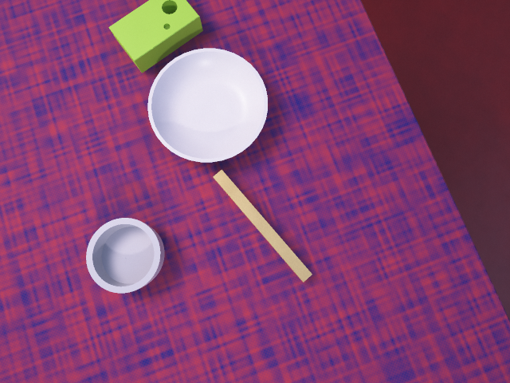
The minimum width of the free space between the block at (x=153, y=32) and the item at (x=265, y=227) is 11.6cm.
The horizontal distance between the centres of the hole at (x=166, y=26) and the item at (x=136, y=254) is 19.3cm.
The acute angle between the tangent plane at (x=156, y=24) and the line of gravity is 90°.
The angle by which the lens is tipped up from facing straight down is 9°.
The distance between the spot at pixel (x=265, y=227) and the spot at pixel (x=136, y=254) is 10.7cm.
